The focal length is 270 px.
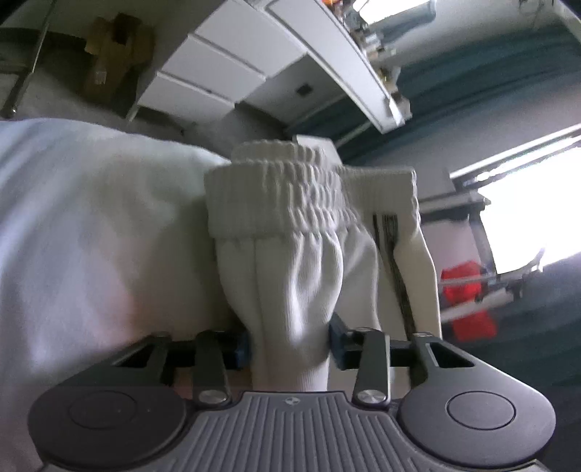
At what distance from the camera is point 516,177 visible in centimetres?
115.7

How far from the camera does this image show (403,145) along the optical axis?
1.459m

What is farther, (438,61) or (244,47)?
(438,61)

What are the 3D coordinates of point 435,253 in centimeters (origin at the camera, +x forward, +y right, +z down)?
(136.4, 80.8, -0.3)

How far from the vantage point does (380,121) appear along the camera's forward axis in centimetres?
125.0

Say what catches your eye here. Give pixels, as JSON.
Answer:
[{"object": "ribbed elastic waistband", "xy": [276, 196]}, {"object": "cardboard box", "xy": [109, 55]}, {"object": "pale bedsheet", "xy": [91, 225]}, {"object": "bright window", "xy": [527, 218]}, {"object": "trousers", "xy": [301, 291]}]

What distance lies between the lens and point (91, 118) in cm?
66.8

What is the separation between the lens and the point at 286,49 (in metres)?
0.693

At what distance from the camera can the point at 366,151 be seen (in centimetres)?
150.4

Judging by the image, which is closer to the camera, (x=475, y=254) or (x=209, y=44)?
(x=209, y=44)

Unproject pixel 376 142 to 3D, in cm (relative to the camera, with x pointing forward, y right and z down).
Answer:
(146.3, 50.3, -66.6)

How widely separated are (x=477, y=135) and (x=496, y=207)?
445 mm

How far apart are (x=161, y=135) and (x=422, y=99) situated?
4.692 feet

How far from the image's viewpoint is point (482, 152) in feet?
3.997

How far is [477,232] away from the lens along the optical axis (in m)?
1.271

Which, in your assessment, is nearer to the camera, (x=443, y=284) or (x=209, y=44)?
(x=209, y=44)

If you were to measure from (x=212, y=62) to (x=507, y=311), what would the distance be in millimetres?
1704

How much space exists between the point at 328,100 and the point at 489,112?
3.409 feet
